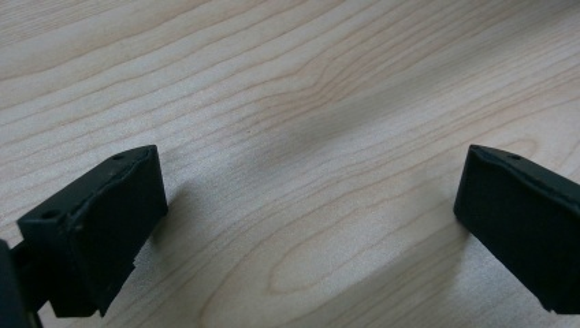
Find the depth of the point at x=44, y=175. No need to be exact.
Approximately 10 centimetres.

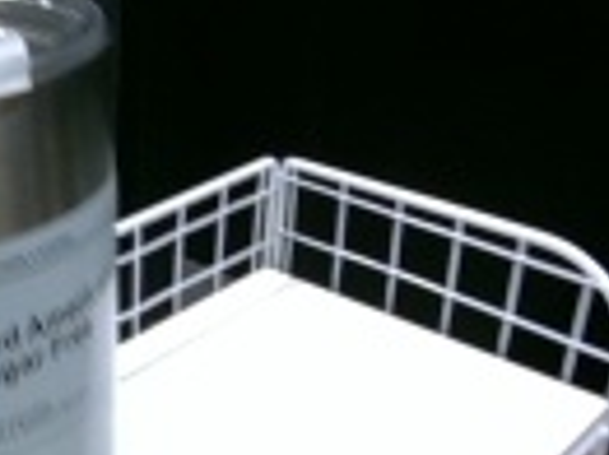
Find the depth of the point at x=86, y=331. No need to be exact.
Approximately 19 centimetres.

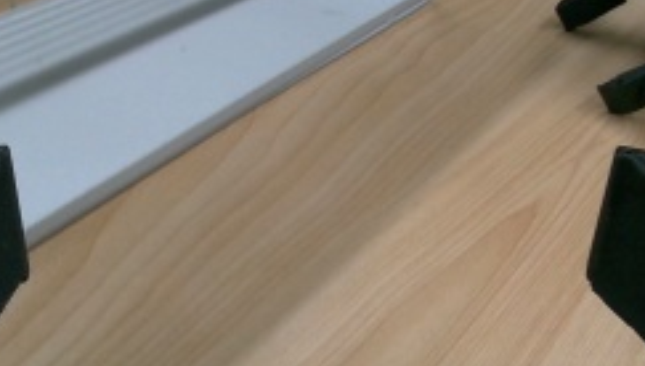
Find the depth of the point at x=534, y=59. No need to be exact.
Approximately 39 centimetres.

